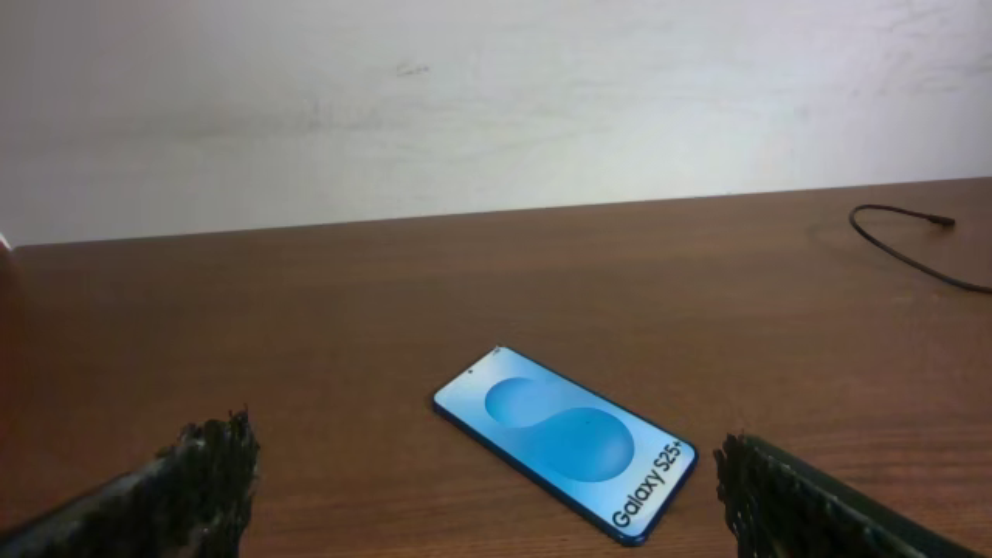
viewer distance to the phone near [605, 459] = 11.4 inches.
